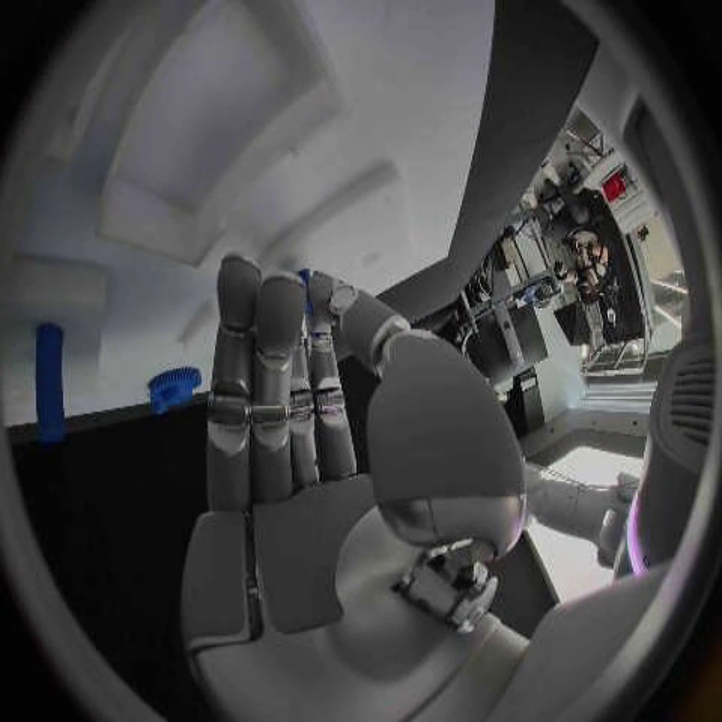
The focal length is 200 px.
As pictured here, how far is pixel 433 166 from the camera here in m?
0.084

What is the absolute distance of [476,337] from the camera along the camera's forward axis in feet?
3.756

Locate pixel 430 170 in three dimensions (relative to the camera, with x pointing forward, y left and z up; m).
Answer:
(0.087, -0.041, 0.083)

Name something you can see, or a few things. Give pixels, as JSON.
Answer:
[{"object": "blue peg", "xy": [50, 382]}]

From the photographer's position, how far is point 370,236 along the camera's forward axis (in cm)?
12.2

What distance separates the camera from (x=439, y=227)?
148mm

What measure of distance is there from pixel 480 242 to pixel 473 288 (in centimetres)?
185.0

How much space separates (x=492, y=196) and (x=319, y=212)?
15.7 centimetres

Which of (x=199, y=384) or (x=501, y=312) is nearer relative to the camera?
(x=199, y=384)

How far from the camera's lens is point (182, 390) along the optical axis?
170 millimetres

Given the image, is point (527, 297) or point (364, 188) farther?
point (527, 297)

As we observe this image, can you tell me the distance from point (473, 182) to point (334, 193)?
0.110 metres

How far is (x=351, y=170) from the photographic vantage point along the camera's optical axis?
0.240ft

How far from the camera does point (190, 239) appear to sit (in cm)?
6.3

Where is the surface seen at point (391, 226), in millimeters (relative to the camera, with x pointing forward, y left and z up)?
(121, -24, 71)

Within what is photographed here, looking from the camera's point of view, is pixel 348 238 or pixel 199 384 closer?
pixel 348 238

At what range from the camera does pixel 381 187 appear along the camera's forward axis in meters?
0.088

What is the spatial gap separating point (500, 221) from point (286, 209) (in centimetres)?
23.8
